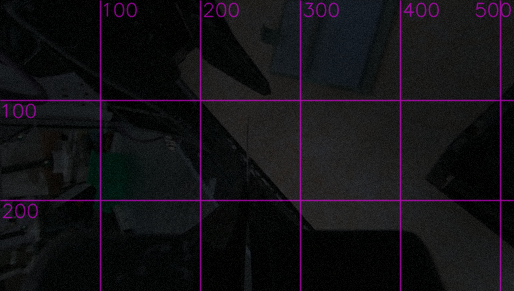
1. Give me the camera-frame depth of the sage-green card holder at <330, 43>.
Approximately 322 millimetres.
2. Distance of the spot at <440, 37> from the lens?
Approximately 244 millimetres.
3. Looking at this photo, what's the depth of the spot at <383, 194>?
Approximately 288 millimetres.
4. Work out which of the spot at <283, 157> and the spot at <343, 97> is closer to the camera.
The spot at <343, 97>.
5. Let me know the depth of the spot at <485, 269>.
Approximately 229 millimetres.
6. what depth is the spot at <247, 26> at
Approximately 426 millimetres.
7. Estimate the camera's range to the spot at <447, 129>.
Approximately 244 millimetres.
